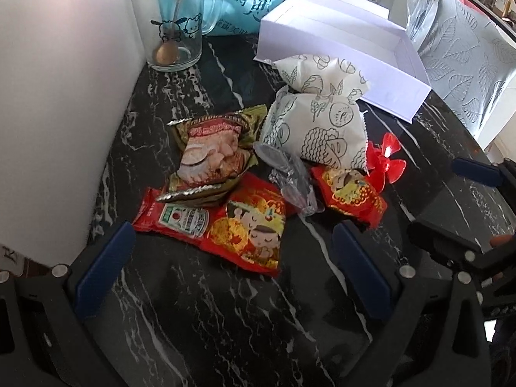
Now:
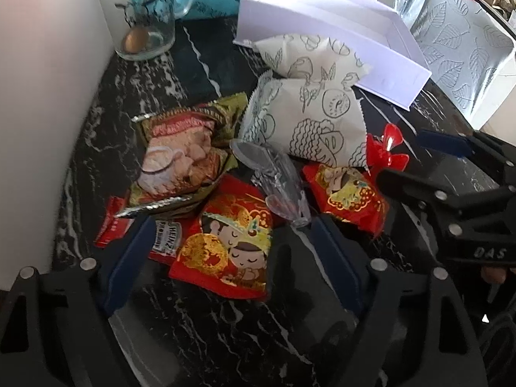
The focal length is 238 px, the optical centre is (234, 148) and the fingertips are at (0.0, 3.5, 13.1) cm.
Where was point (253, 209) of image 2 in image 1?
[270, 199]
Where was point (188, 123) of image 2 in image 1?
[220, 127]
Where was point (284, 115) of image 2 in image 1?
[297, 124]
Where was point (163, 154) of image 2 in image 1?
[200, 150]
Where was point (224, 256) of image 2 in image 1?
[245, 237]
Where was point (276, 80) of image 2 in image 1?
[291, 95]
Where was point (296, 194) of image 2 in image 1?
[306, 188]
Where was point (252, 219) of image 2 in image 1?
[269, 207]
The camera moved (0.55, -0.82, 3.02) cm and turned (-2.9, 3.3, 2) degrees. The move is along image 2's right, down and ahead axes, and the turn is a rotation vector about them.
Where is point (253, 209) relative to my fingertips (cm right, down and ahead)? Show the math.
Same point in image 1: (270, 199)
Lens distortion: small
With the camera's turn undone = (270, 199) rotated by (2.9, -3.3, -2) degrees = (257, 185)
Parallax in y = 185 − 209 = -24 px
Pixels from centre = 185 − 148 = 37 px
Depth = (focal length × move down − pixels from centre × move ahead) ÷ parallax = (238 × (-0.82) − 37 × 3.02) ÷ (-24) = (-195.16 − 111.74) ÷ (-24) = -306.9 ÷ (-24) = 12.8 cm
Right of the camera = (x − centre x) × depth ÷ focal length = (253 − 234) × 12.8 ÷ 238 = 1.0 cm
Down from the camera = (y − centre y) × depth ÷ focal length = (209 − 148) × 12.8 ÷ 238 = 3.3 cm
Offset = (right, down, depth) − fingertips = (1.0, 3.3, 12.8) − (0.0, 3.5, 13.1) = (1.0, -0.2, -0.3) cm
Between the fingers? yes
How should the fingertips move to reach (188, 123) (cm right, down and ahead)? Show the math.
Same point in image 1: (220, 127)
Lens distortion: small
With the camera's turn undone = (220, 127) rotated by (2.9, -3.3, -2) degrees = (205, 115)
Parallax in x = 205 − 188 = 17 px
Pixels from centre = 205 − 234 = -29 px
Depth = (focal length × move right − pixels from centre × move ahead) ÷ parallax = (238 × 0.55 − (-29) × 3.02) ÷ 17 = (130.9 − (-87.58)) ÷ 17 = 218.48 ÷ 17 = 12.9 cm
Right of the camera = (x − centre x) × depth ÷ focal length = (188 − 234) × 12.9 ÷ 238 = -2.5 cm
Down from the camera = (y − centre y) × depth ÷ focal length = (123 − 148) × 12.9 ÷ 238 = -1.4 cm
Offset = (right, down, depth) − fingertips = (-2.5, -1.4, 12.9) − (0.0, 3.5, 13.1) = (-2.5, -4.9, -0.2) cm
Between the fingers? no
